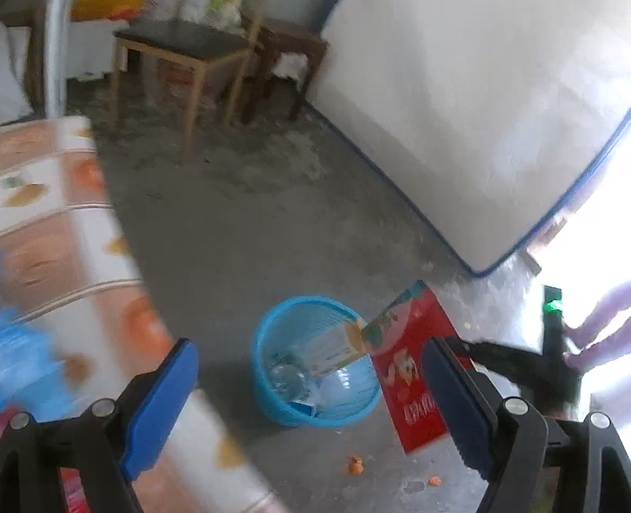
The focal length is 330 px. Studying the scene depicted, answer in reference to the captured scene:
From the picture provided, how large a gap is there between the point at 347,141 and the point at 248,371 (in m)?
1.236

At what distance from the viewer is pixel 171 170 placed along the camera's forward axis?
1.003 meters

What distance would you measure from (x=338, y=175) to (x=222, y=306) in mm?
797

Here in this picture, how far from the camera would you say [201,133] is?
1195mm

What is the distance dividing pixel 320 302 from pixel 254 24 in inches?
38.86

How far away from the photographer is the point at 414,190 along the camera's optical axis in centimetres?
137.1

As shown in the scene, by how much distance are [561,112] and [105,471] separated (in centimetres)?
135.2

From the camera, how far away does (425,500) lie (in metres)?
0.618

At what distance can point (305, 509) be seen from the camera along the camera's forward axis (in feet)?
1.756

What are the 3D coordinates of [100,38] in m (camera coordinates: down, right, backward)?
(-1.032, -1.012, -1.033)

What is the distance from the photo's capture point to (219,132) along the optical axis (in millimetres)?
1238

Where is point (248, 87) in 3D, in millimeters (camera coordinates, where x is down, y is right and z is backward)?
(-771, -301, -1326)

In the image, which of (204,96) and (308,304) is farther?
(204,96)

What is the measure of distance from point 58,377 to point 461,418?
21.1 centimetres

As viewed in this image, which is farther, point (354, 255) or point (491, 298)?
point (491, 298)

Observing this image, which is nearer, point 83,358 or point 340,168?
point 83,358

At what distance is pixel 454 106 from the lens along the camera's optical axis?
3.713 ft

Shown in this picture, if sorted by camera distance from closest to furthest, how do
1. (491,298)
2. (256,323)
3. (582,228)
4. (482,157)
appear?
1. (256,323)
2. (482,157)
3. (491,298)
4. (582,228)

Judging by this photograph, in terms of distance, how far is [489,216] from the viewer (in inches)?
45.64

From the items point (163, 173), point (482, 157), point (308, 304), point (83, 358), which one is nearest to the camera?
point (83, 358)

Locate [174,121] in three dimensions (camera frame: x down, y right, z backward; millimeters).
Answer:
(-559, -582, -1183)

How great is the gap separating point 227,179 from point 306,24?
3.916ft

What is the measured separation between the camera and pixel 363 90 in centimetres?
140.9
